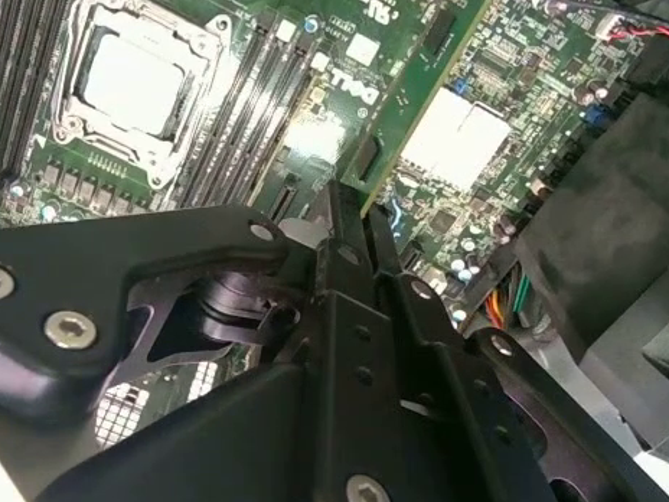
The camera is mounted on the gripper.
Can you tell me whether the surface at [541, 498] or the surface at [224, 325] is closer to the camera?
surface at [541, 498]

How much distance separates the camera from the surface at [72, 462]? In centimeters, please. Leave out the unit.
6.6

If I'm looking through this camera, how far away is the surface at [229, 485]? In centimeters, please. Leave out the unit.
6.5

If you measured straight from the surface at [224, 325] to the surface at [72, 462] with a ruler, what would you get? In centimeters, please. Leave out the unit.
4.5

